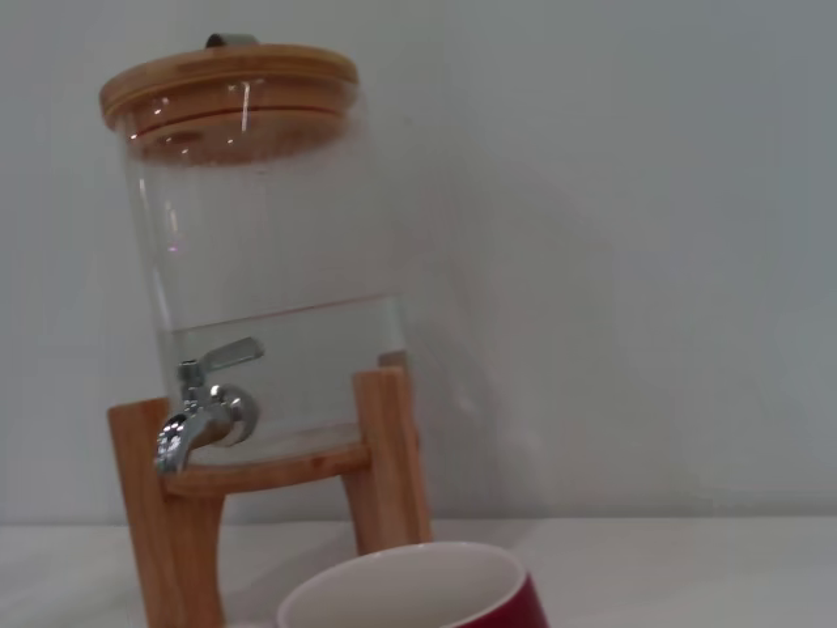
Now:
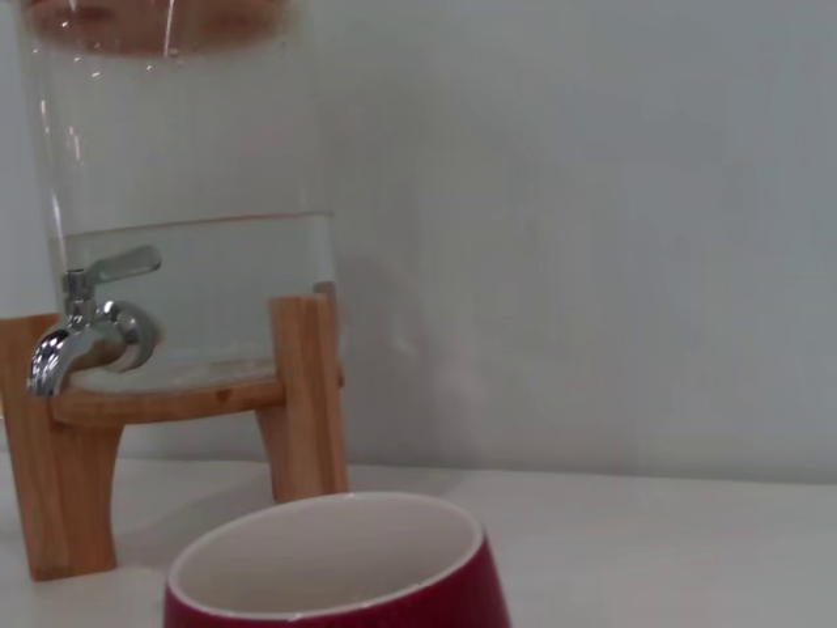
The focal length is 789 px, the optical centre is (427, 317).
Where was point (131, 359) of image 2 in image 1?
[237, 434]
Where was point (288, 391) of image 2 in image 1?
[373, 455]
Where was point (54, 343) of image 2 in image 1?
[175, 426]
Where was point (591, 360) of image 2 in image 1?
[646, 409]
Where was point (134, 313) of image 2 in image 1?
[237, 394]
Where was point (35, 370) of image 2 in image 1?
[161, 451]
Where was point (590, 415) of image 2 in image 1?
[649, 461]
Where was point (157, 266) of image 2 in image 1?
[261, 354]
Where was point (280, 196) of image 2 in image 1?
[355, 282]
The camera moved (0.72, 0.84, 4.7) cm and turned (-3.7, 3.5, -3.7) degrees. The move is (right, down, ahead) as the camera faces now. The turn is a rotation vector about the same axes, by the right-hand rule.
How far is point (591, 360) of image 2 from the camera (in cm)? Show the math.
Match in image 1: (646, 409)
Lens distortion: small
Without the rotation = (646, 409) rotated by (3.7, -3.5, 3.7) degrees = (589, 369)
Disparity in y = 369 - 360 = 9 px, too small to triangulate
Estimated depth ~ 50.9 cm
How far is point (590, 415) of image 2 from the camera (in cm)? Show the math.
Match in image 1: (649, 461)
Lens distortion: small
Without the rotation = (649, 461) rotated by (3.7, -3.5, 3.7) degrees = (588, 419)
Disparity in y = 419 - 415 = 4 px, too small to triangulate
Estimated depth ~ 51.6 cm
